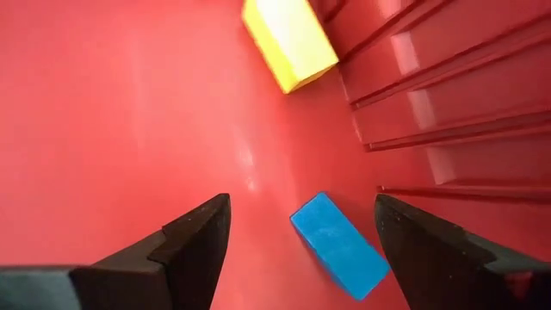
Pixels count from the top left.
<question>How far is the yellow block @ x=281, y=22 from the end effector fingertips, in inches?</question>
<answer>Around 4.4 inches.</answer>
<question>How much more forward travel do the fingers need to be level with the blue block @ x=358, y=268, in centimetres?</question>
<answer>Around 4.3 centimetres.</answer>
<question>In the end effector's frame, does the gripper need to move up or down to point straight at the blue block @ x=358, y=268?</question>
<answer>Down.</answer>
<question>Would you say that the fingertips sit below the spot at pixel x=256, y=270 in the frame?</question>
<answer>No.</answer>
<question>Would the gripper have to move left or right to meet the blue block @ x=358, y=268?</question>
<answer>Right.</answer>
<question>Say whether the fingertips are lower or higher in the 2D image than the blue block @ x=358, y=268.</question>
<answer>Higher.</answer>
